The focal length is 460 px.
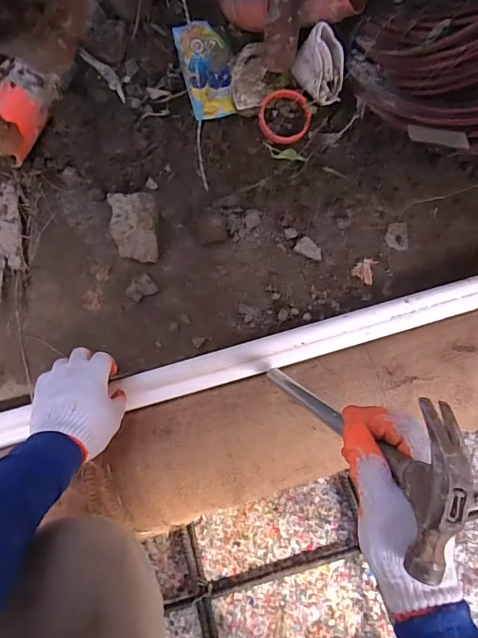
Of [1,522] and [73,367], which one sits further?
[73,367]

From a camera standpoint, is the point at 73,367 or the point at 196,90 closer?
the point at 73,367

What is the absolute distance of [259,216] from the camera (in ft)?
2.280

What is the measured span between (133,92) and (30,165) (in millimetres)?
198

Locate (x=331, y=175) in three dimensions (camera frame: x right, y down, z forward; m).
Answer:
(0.142, -0.222, 0.709)

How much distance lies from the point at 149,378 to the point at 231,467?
165 mm

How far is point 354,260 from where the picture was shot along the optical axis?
0.684 m

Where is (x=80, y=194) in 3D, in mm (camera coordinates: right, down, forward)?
(-247, -194, 718)

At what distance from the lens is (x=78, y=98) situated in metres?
0.707

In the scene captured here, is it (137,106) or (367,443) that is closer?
(367,443)

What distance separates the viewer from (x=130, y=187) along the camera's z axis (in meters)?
0.713

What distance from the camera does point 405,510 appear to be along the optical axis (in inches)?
13.46

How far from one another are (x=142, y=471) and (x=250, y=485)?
0.480 ft

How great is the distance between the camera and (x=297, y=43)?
0.646m

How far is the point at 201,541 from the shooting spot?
760mm

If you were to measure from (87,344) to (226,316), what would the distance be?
20.6cm

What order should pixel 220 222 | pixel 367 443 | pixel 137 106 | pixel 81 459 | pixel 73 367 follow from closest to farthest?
pixel 367 443
pixel 81 459
pixel 73 367
pixel 220 222
pixel 137 106

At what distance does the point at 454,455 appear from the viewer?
32.2 cm

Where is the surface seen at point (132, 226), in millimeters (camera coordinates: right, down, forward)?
(-153, -132, 659)

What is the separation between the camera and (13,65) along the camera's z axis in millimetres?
657

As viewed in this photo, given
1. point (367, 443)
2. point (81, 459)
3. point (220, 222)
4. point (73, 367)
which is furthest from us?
point (220, 222)

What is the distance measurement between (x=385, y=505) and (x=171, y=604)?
55.4 cm

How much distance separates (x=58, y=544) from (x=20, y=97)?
589mm
